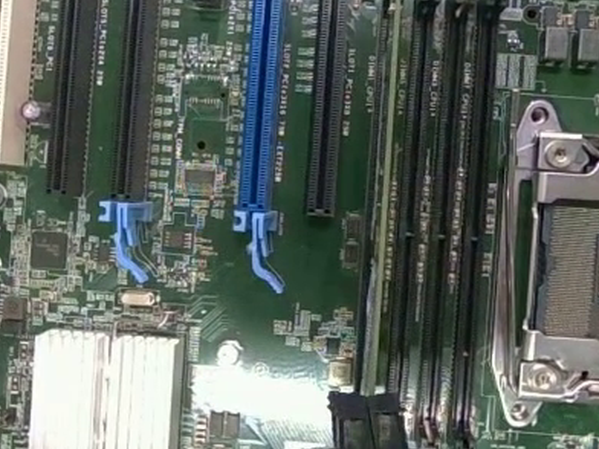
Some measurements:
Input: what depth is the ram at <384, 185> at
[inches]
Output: 7.4 in
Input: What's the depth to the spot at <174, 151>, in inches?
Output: 7.7 in
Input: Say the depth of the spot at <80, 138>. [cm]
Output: 19.7 cm
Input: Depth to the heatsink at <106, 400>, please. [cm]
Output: 19.2 cm
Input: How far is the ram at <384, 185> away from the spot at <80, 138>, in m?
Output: 0.099 m
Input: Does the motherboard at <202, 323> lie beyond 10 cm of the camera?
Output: yes
